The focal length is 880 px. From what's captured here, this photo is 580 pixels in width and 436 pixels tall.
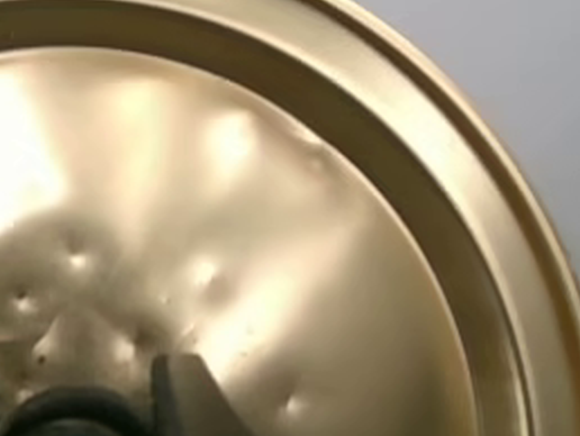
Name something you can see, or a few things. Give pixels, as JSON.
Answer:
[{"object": "lid", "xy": [43, 192]}]

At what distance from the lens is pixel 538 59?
1.550ft

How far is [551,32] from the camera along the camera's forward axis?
0.47 metres

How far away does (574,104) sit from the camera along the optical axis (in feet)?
1.59

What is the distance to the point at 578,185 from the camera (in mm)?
493
